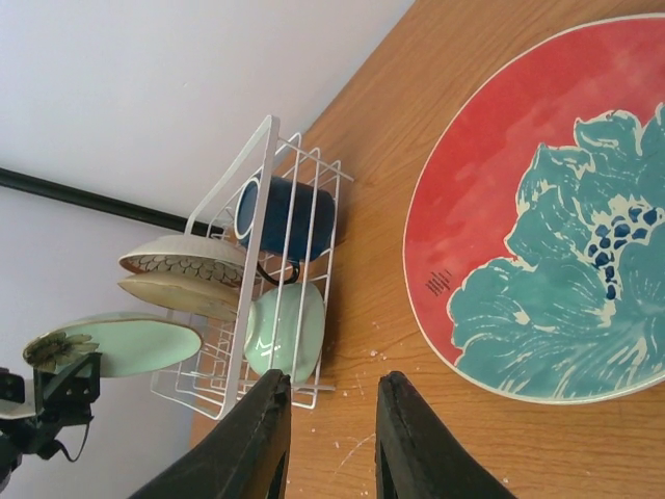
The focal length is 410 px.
point 90,368 depth value ... 53 centimetres
deeper object, point 52,410 vs point 71,215 ... Point 71,215
point 38,36 camera range ... 53 centimetres
viewer distance to point 482,384 ... 23 centimetres
